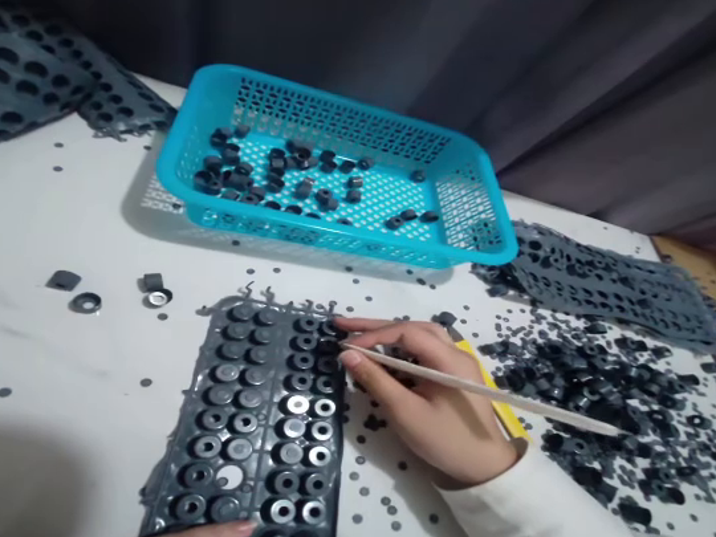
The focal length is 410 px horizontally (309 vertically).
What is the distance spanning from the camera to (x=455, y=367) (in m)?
0.232

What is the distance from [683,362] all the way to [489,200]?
30.8cm

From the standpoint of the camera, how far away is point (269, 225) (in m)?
0.324

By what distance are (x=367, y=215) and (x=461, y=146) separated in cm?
14.2

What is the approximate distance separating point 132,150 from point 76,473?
29.6 centimetres

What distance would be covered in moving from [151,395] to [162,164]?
0.185m

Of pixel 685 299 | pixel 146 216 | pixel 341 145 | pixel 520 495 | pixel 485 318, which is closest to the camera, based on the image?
pixel 520 495

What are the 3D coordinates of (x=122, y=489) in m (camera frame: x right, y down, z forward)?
(-0.117, 0.146, 0.190)

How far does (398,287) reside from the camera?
0.355m

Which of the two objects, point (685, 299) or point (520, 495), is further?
point (685, 299)

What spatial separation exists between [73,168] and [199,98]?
11.6cm

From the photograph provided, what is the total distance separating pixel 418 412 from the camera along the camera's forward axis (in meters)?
0.221

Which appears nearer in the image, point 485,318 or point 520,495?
point 520,495

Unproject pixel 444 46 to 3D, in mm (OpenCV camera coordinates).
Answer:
(69, -242, 356)

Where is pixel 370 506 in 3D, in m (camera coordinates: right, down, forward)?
(0.007, 0.184, 0.237)

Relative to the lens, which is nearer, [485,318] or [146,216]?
[146,216]

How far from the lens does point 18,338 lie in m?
0.210

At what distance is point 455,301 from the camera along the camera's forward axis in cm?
37.2

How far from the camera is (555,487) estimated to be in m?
0.219

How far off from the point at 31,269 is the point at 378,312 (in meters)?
0.239

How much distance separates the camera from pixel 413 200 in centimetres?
43.7

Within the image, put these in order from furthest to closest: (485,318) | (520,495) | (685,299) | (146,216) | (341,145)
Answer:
(685,299)
(341,145)
(485,318)
(146,216)
(520,495)

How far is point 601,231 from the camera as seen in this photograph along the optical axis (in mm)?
562
